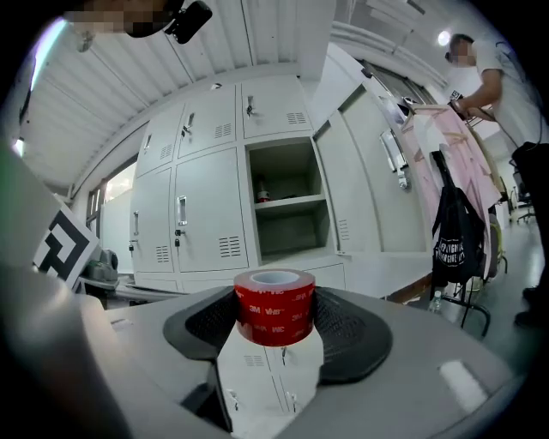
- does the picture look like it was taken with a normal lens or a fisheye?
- a fisheye, with curved lines and dark corners
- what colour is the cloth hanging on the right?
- light pink
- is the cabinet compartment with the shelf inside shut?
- no, that compartment is open.
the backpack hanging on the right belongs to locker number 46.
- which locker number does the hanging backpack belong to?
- locker number 46
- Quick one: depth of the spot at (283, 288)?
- About 90 mm.
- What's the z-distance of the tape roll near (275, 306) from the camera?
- About 84 mm.
